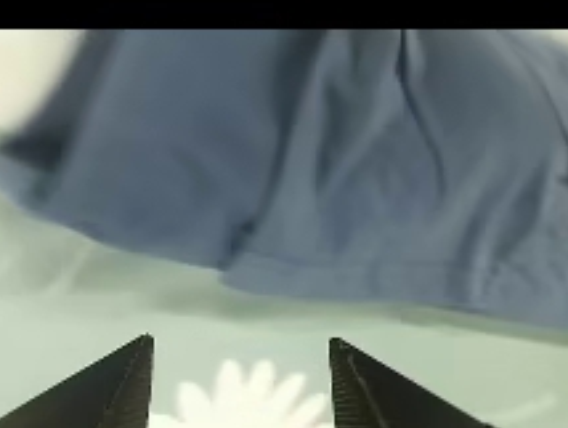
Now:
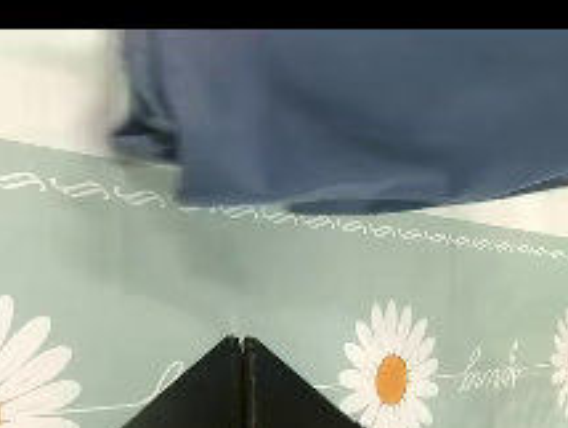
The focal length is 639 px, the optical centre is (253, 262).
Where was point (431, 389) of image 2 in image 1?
out of view
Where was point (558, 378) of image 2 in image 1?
out of view
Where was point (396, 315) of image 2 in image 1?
out of view
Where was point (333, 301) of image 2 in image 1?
[566, 409]
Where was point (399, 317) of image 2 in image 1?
out of view
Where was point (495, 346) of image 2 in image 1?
out of view
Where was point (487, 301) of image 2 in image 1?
out of view
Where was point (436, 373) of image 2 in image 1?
out of view
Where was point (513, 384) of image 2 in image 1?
out of view
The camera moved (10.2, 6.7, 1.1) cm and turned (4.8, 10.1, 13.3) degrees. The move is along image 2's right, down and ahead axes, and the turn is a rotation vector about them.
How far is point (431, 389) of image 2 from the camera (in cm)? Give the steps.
Same point in image 1: out of view, so can't triangulate
Depth by eye: about 52.4 cm
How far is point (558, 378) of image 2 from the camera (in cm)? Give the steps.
Same point in image 1: out of view, so can't triangulate
Depth by eye: about 66.6 cm
